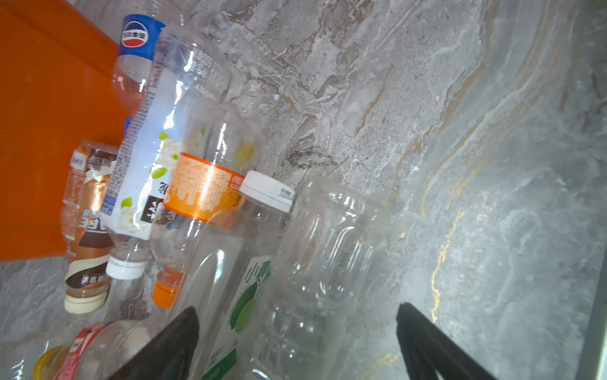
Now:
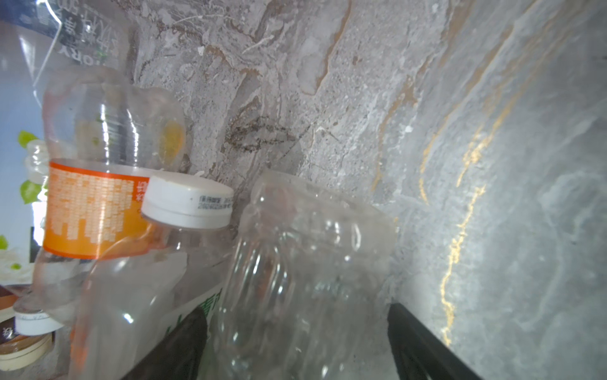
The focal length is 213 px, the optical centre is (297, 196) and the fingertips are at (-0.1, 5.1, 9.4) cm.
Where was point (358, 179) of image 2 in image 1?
[379, 196]
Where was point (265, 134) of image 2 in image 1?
[315, 158]
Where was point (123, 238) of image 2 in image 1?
[220, 210]
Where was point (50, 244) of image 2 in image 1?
[173, 205]
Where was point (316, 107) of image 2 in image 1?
[354, 145]
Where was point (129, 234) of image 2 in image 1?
[223, 208]
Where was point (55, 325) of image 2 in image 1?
[136, 274]
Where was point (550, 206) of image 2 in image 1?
[505, 229]
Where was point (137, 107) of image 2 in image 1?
[242, 129]
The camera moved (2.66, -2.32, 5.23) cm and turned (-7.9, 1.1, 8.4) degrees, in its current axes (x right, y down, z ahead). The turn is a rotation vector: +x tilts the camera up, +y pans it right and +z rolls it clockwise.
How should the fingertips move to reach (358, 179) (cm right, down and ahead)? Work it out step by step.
Match in image 1: (379, 196)
Lens distortion: small
With the camera's turn undone = (379, 196) rotated by (7.9, -1.1, -8.4) degrees = (372, 155)
Shift in y = 155 - 179 = -24 px
Pixels from centre = 155 - 196 = -41 px
Depth = (focal length * move down - pixels from centre * move ahead) / shift = (213 * (-2.32) - (-41) * 5.23) / (-24) = (-494.16 - (-214.43)) / (-24) = -279.73 / (-24) = 11.7 cm
Right of the camera = (x - centre x) * depth / focal length = (358 - 297) * 11.7 / 213 = 3.4 cm
Down from the camera = (y - centre y) * depth / focal length = (179 - 196) * 11.7 / 213 = -0.9 cm
From the fingertips = (right, down, depth) - fingertips = (3.4, -0.9, 11.7) - (-0.1, 5.1, 9.4) = (3.5, -6.0, 2.3) cm
Would closing now pinch that exact spot? no
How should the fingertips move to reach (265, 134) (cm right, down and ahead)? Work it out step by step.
Match in image 1: (315, 158)
Lens distortion: small
With the camera's turn undone = (315, 158) rotated by (7.9, -1.1, -8.4) degrees = (303, 125)
Shift in x = 303 - 265 = 38 px
Pixels from centre = 303 - 297 = 6 px
Depth = (focal length * move right - pixels from centre * move ahead) / shift = (213 * 2.66 - 6 * 5.23) / 38 = (566.58 - 31.38) / 38 = 535.2 / 38 = 14.1 cm
Right of the camera: about -2.1 cm
Down from the camera: about -3.8 cm
From the fingertips = (right, down, depth) - fingertips = (-2.1, -3.8, 14.1) - (-0.1, 5.1, 9.4) = (-2.0, -8.9, 4.7) cm
Would closing now pinch that exact spot? no
